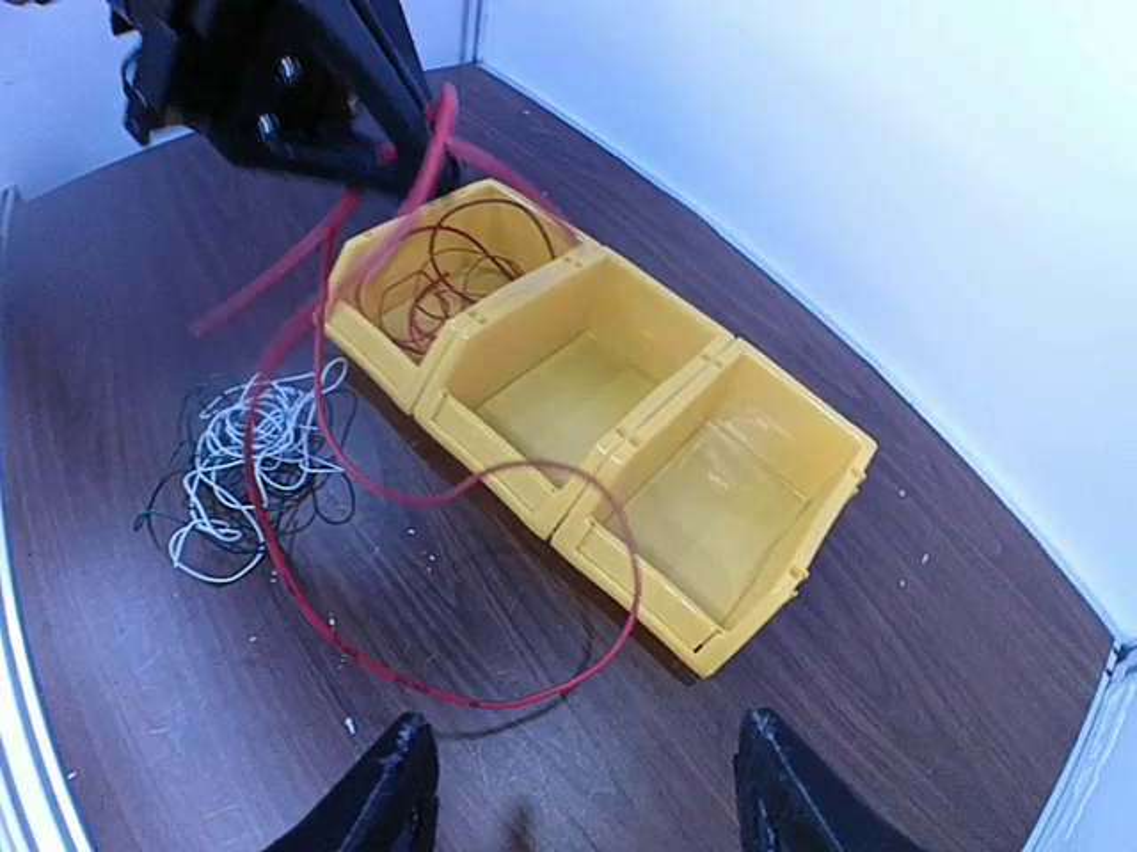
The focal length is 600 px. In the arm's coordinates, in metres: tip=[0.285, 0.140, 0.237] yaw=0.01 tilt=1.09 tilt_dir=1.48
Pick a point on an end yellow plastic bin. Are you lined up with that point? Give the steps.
End yellow plastic bin: at (736, 478)
Where the gripper would land if lowered straight down: (511, 798)
Error right in the picture ~ 0.151 m
Error up in the picture ~ 0.212 m
Picture right, in the arm's axes = (cos(yaw), sin(yaw)) = (cos(0.01), sin(0.01)) = (1.000, 0.010)
Picture up, in the arm's axes = (-sin(yaw), cos(yaw)) = (-0.010, 1.000)
Move = error right * picture right + error up * picture up = 0.151 * (1.000, 0.010) + 0.212 * (-0.010, 1.000) = (0.149, 0.214) m
Target = tip + move = (0.285, 0.140) + (0.149, 0.214) = (0.434, 0.354) m
Distance to move = sqrt(0.149**2 + 0.214**2) = 0.261 m
Lined up (within 0.02 m)? 0.261 >= 0.02, so no
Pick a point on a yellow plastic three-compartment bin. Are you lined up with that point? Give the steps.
Yellow plastic three-compartment bin: at (581, 364)
Where the gripper would land if lowered straight down: (511, 798)
Error right in the picture ~ 0.040 m
Error up in the picture ~ 0.304 m
Picture right, in the arm's axes = (cos(yaw), sin(yaw)) = (cos(0.01), sin(0.01)) = (1.000, 0.010)
Picture up, in the arm's axes = (-sin(yaw), cos(yaw)) = (-0.010, 1.000)
Move = error right * picture right + error up * picture up = 0.040 * (1.000, 0.010) + 0.304 * (-0.010, 1.000) = (0.037, 0.304) m
Target = tip + move = (0.285, 0.140) + (0.037, 0.304) = (0.322, 0.444) m
Distance to move = sqrt(0.037**2 + 0.304**2) = 0.306 m
Lined up (within 0.02 m)? 0.306 >= 0.02, so no
